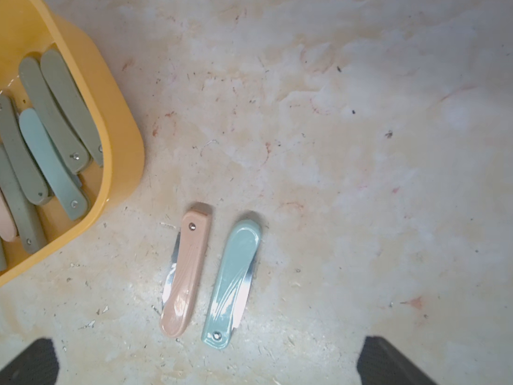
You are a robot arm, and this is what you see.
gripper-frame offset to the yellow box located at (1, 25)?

left by 15.2 cm, up by 7.1 cm, forward by 17.7 cm

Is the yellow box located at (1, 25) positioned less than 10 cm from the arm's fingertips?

no

